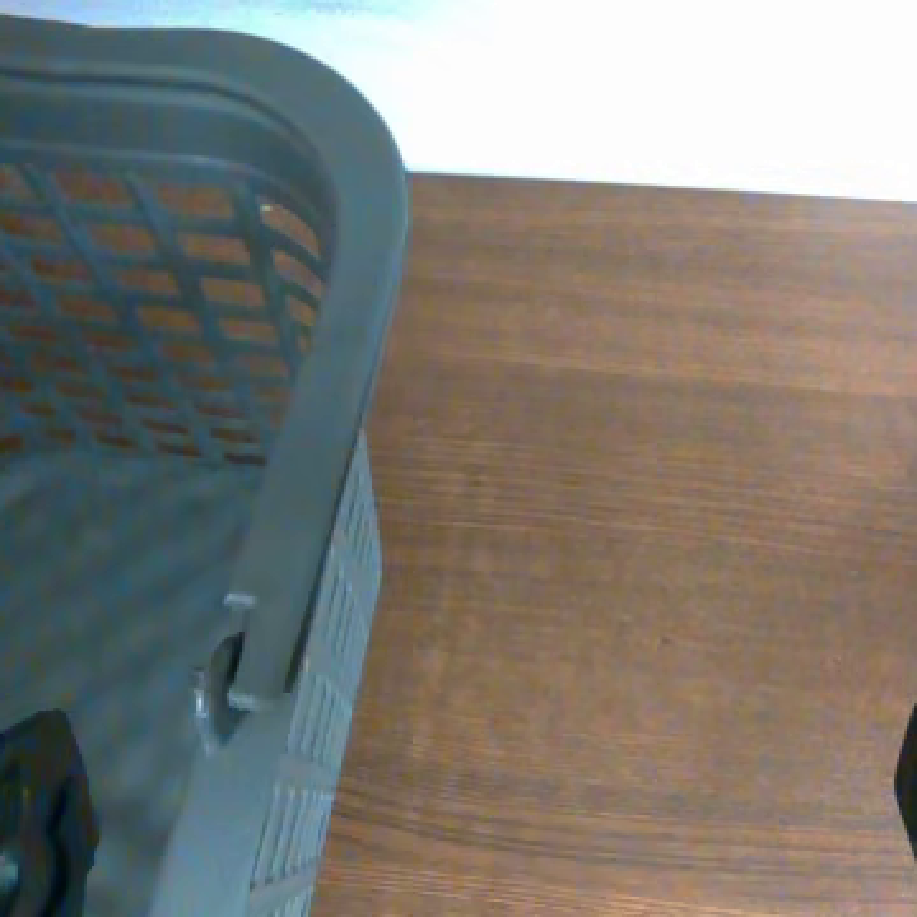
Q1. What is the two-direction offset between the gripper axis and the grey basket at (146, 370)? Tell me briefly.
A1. Shift 6.4 inches to the left and 2.3 inches down.

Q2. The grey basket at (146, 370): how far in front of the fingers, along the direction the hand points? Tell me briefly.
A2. 11.5 inches ahead.

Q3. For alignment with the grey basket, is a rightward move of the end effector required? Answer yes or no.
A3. No

